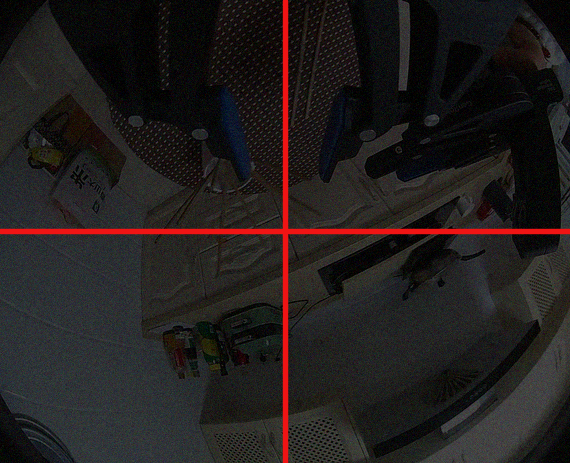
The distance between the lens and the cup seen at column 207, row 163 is 299 mm.
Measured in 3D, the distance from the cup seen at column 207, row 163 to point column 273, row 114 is 163 mm.
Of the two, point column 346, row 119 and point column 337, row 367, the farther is point column 337, row 367.
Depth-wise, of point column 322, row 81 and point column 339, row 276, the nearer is point column 322, row 81.
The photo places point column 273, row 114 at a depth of 367 mm.
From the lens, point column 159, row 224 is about 1118 mm away.
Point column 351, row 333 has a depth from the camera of 1087 mm.
